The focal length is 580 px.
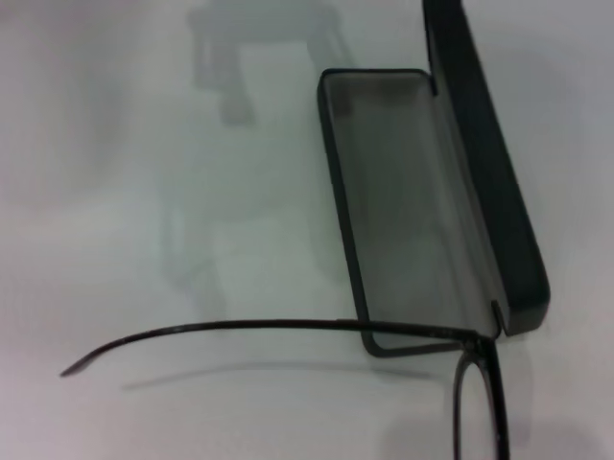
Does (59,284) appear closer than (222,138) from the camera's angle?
Yes

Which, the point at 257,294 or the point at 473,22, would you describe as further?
the point at 473,22

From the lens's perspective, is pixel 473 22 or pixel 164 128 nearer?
pixel 164 128

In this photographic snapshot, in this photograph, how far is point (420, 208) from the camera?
1.091 ft

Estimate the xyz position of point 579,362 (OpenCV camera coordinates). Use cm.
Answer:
(14.5, 7.2, 32.0)

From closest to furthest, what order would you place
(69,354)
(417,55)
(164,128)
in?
(69,354) < (164,128) < (417,55)

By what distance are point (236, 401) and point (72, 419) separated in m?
0.07

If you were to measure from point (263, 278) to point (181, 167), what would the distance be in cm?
7.6

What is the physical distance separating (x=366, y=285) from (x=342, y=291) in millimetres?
13

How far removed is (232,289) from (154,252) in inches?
1.71

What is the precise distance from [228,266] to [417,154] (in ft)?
0.43

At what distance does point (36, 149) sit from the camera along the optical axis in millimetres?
302

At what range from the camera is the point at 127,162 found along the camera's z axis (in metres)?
0.31

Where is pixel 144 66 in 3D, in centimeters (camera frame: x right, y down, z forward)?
(-9.7, -9.4, 33.4)

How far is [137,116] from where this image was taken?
0.32 m

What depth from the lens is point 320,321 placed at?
11.62 inches

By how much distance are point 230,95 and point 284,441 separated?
19.3 cm

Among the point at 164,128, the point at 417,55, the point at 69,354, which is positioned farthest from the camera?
the point at 417,55

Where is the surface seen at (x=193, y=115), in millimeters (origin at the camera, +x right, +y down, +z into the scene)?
(-68, -66, 329)

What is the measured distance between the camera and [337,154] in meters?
0.33

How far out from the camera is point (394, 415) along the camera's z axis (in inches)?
11.36

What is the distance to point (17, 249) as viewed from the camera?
28.1 cm

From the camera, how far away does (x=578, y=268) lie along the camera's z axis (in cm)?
34.4
